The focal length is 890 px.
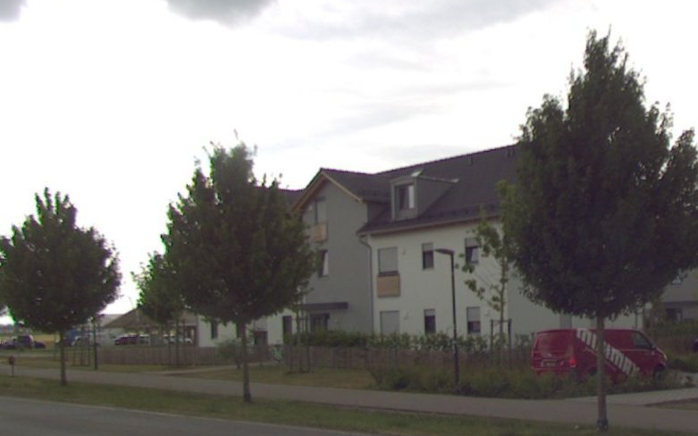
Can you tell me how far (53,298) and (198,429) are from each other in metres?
19.4

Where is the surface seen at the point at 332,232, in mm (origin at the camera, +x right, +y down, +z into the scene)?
(-757, 731, 45320)

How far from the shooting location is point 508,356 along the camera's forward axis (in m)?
30.2

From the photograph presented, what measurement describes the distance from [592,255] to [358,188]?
30.5 meters

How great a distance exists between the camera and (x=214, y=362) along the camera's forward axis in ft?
151

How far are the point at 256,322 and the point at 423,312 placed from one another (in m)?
16.5

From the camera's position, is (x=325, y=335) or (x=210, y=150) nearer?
(x=210, y=150)

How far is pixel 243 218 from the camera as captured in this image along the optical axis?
24211 mm

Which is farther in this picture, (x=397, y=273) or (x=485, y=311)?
(x=397, y=273)

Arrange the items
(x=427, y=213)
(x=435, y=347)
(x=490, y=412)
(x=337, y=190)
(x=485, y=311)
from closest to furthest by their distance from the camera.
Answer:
(x=490, y=412) → (x=435, y=347) → (x=485, y=311) → (x=427, y=213) → (x=337, y=190)

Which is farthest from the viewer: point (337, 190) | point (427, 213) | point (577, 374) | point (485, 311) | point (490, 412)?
point (337, 190)

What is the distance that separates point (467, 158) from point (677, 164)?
3019 cm

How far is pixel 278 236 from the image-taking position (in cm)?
2421

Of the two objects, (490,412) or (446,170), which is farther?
(446,170)

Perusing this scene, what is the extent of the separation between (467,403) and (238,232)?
7489mm

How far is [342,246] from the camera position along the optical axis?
44591mm

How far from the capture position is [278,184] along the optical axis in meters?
25.6

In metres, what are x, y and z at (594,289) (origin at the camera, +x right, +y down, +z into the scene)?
(4.14, 1.16, 14.64)

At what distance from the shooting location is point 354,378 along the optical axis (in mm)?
34573

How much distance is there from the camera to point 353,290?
43758 mm

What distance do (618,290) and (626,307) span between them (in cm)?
54

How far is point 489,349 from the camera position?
33.3 m

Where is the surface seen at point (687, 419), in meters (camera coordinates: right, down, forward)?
(7.14, 4.11, 17.78)
